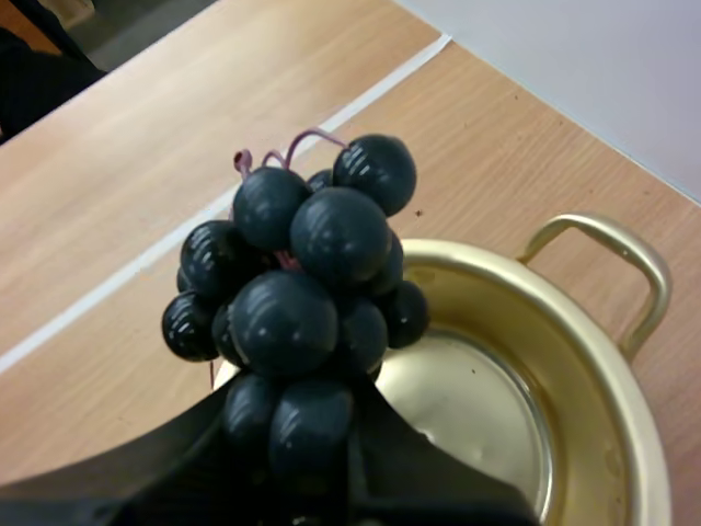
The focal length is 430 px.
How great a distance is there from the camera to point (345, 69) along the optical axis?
1.110ft

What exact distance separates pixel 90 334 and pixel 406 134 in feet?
0.849

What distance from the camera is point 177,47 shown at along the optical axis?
0.397 metres

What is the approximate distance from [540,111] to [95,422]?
347 millimetres

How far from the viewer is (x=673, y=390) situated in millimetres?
198

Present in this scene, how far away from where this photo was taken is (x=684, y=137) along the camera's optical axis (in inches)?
9.28

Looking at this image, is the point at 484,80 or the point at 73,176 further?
the point at 73,176

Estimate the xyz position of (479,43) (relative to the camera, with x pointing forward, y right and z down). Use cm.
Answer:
(30.5, 9.1, -16.2)

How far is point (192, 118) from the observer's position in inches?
13.92

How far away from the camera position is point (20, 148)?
0.389m

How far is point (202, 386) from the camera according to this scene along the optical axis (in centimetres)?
25.4

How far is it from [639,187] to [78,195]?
405 millimetres

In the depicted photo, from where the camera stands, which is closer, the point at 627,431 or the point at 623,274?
the point at 627,431

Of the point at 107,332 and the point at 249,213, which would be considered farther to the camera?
the point at 107,332

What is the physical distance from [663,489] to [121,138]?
417 millimetres

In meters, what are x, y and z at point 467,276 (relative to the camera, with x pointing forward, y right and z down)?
(0.175, 0.047, 0.004)

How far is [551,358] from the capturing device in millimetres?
172

